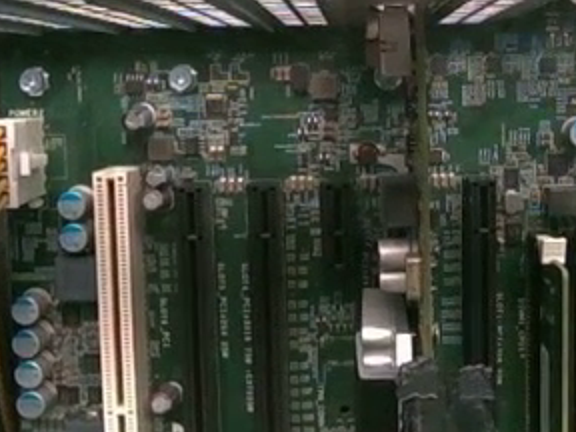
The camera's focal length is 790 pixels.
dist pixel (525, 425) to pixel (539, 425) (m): 0.005
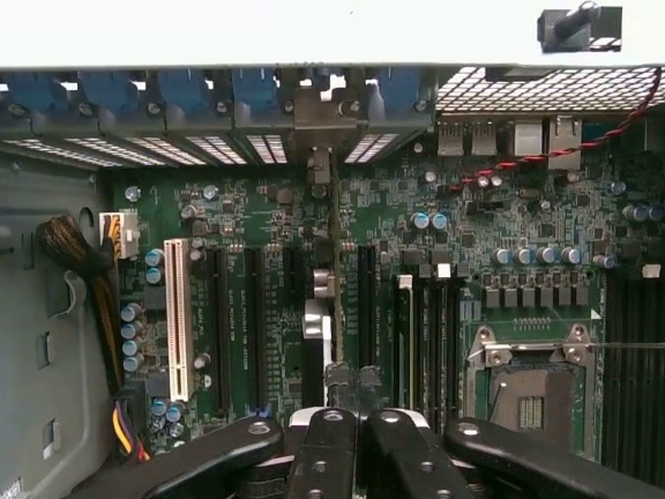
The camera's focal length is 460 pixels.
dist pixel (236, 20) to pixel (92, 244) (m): 0.178
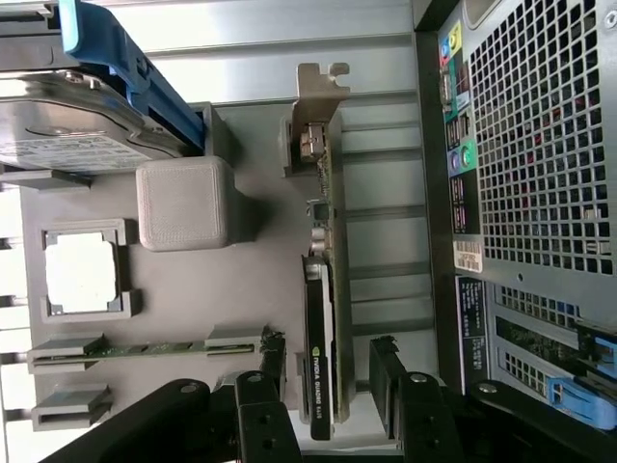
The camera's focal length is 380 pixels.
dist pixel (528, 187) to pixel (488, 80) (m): 0.065
